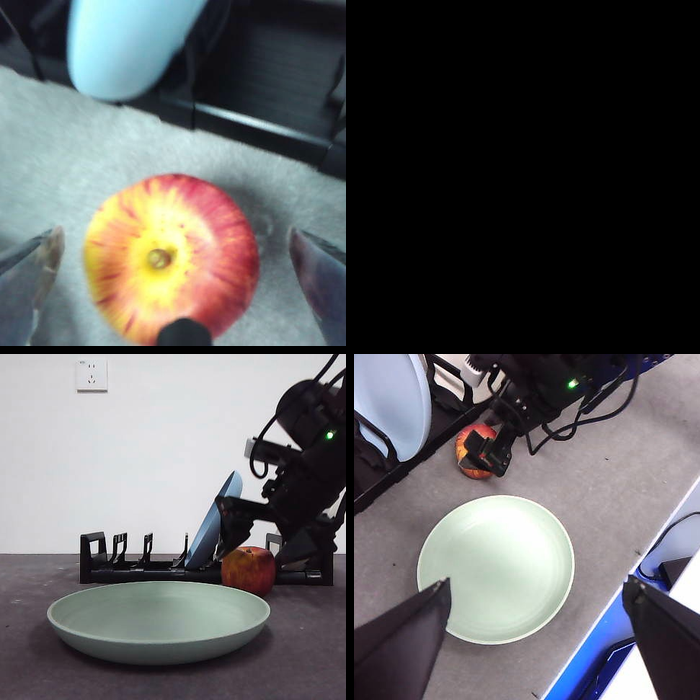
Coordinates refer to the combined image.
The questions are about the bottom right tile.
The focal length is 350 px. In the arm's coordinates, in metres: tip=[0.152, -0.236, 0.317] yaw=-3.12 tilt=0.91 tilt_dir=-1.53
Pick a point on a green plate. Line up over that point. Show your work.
Green plate: pixel (496, 568)
Spot straight below the gripper: (548, 684)
Gap right in the image ≈ -0.067 m
Gap up in the image ≈ 0.139 m
Image right, in the arm's axes = (cos(yaw), sin(yaw)) = (cos(-3.12), sin(-3.12)) = (-1.000, -0.022)
Image up, in the arm's axes = (-sin(yaw), cos(yaw)) = (0.022, -1.000)
Move = gap right × image right + gap up × image up = -0.067 × (-1.000, -0.022) + 0.139 × (0.022, -1.000) = (0.070, -0.138) m
Target = tip + move = (0.152, -0.236) + (0.070, -0.138) = (0.222, -0.374) m
Length of the move = √(0.070² + (-0.138)²) = 0.155 m
Lined up to begin with (within 0.02 m)? 0.155 ≥ 0.02, so no
